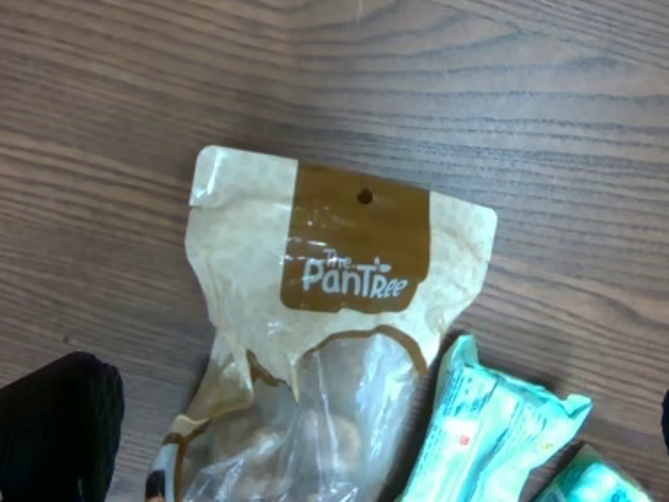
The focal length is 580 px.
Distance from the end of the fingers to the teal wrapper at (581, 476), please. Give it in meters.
The straight-line distance between the gripper tips and the teal wrapper at (581, 476) is 0.251 m.
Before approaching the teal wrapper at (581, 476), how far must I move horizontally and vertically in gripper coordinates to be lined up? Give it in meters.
In the end effector's frame, pointing the fingers straight at the teal wrapper at (581, 476) calls for a shift of 0.100 m to the right and 0.192 m down.
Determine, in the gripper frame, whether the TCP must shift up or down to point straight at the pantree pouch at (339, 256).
To aim directly at the pantree pouch at (339, 256), the end effector must shift, in its own frame, down.
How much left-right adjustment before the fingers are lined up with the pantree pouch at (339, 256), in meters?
The off-center distance of the pantree pouch at (339, 256) from the gripper centerline is 0.020 m to the left.
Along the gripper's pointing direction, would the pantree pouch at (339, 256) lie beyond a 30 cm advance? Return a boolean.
False
